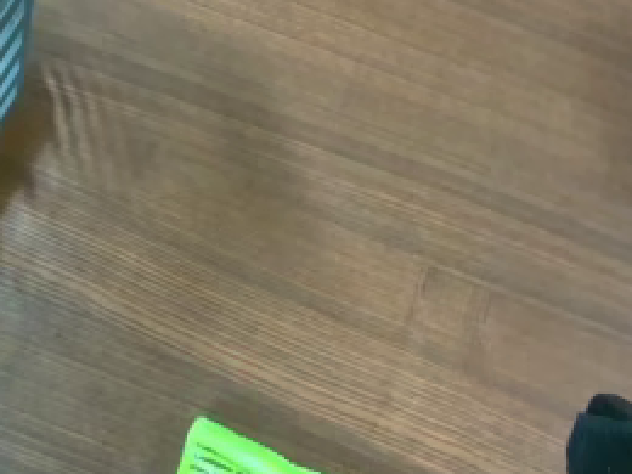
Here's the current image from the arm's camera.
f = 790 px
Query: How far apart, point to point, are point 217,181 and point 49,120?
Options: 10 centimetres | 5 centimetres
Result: 10 centimetres
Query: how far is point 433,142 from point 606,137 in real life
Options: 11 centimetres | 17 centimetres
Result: 11 centimetres
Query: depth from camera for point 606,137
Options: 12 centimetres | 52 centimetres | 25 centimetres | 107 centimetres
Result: 52 centimetres
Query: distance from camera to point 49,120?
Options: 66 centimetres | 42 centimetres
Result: 42 centimetres
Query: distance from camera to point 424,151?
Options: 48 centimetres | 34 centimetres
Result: 48 centimetres
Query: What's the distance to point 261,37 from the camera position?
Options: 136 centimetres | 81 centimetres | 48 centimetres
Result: 48 centimetres
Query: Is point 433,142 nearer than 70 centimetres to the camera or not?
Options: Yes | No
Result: Yes
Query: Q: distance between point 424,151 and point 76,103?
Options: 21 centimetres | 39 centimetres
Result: 21 centimetres
